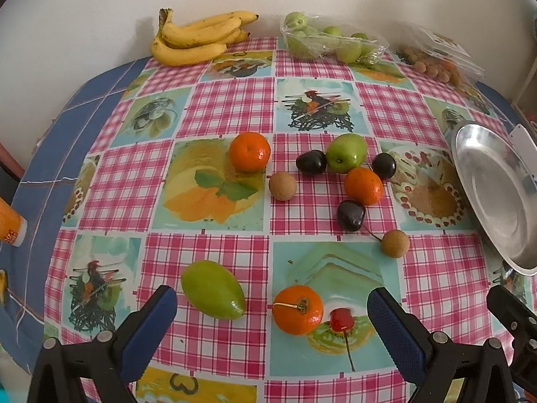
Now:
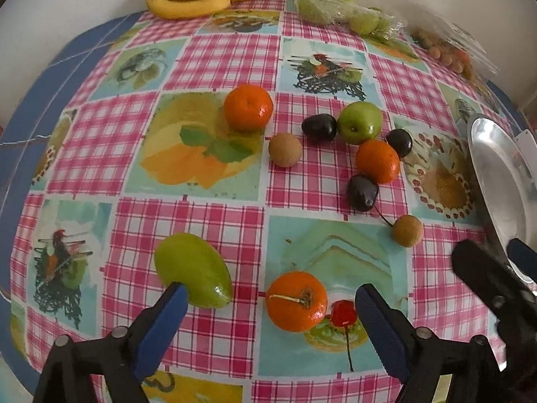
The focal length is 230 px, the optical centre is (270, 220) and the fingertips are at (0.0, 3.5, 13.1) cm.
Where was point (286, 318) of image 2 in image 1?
[288, 323]
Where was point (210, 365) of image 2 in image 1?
[228, 368]
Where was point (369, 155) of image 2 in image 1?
[353, 183]
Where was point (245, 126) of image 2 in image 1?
[248, 168]
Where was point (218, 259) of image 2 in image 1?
[233, 280]
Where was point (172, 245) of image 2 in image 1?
[195, 271]
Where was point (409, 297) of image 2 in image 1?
[403, 302]
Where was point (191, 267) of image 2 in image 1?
[211, 287]
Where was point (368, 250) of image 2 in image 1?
[360, 264]
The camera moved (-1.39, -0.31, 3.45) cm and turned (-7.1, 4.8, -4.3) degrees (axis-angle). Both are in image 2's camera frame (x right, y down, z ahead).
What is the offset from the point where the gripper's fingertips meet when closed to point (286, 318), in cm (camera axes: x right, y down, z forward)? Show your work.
Match in image 1: (288, 323)
Lens distortion: too large to triangulate
Depth ~ 12.2 cm
Right of the camera ~ 0.9 cm
Down from the camera ~ 5.5 cm
Offset = (right, down, depth) - fingertips = (0.9, 5.5, 12.2) - (0.0, 3.5, 13.1) = (0.9, 2.0, -0.9) cm
Between the fingers? maybe
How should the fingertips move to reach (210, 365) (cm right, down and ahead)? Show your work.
Match in image 1: (228, 368)
Lens distortion: significant, but it mostly cancels in the depth
Corrected for the turn = (228, 368) rotated by (7.1, -4.8, 4.3) degrees = (202, 329)
Parallax in y = 329 - 365 = -36 px
Pixels from centre = 329 - 220 = 109 px
Depth = (focal length * move down - pixels from centre * move ahead) / parallax = (230 * (-0.31) - 109 * 3.45) / (-36) = (-71.3 - 376.05) / (-36) = -447.35 / (-36) = 12.4 cm
Right of the camera ~ -3.9 cm
Down from the camera ~ 9.4 cm
Offset = (right, down, depth) - fingertips = (-3.9, 9.4, 12.4) - (0.0, 3.5, 13.1) = (-3.9, 5.9, -0.7) cm
Between the fingers? no
